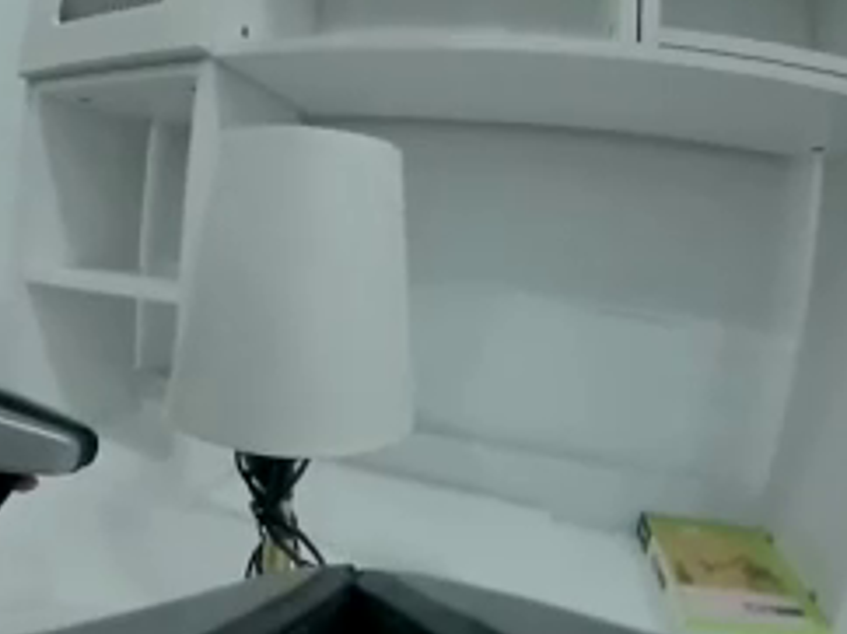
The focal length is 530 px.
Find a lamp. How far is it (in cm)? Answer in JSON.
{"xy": [295, 285], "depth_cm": 27.2}
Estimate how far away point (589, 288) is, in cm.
65.3
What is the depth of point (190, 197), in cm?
52.6
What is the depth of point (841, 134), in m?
0.45
